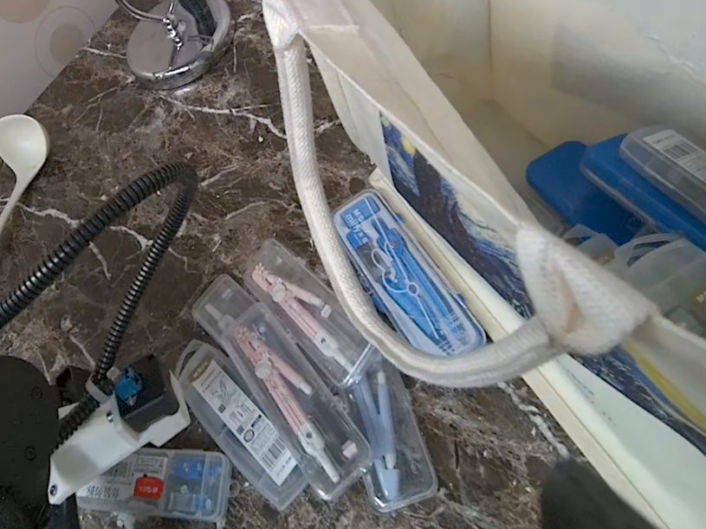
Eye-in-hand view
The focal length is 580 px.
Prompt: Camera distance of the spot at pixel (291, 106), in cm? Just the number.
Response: 30.5

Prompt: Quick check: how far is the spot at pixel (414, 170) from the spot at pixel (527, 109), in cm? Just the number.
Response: 15.9

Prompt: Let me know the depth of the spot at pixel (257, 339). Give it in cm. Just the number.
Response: 45.3

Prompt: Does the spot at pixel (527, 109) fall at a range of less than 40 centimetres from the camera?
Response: No

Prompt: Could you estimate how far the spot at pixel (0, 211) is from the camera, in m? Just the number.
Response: 0.628

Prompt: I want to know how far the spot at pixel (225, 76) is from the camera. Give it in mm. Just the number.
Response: 636

